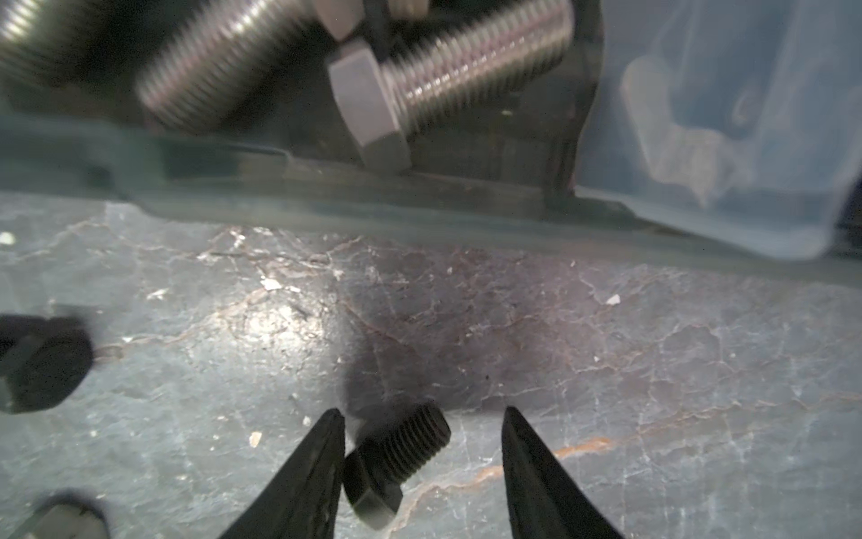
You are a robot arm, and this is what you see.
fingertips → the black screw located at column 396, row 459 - 0.014 metres
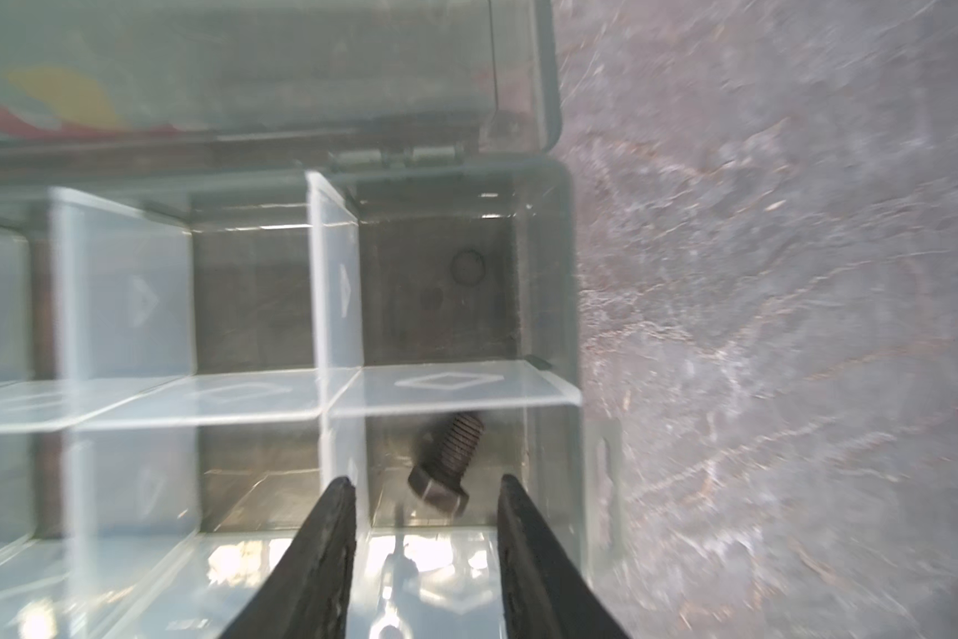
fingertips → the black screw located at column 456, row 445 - 0.059 metres
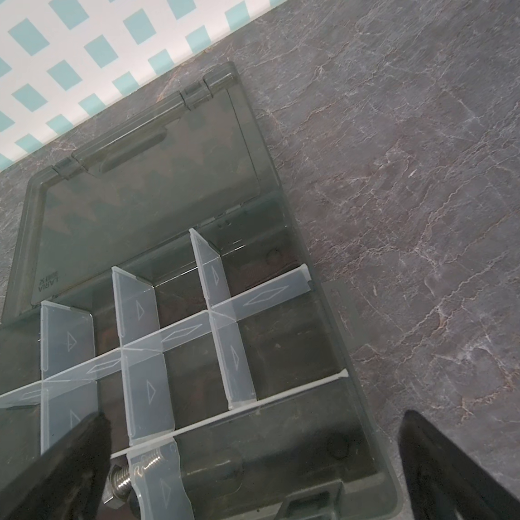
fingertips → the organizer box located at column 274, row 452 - 0.150 metres
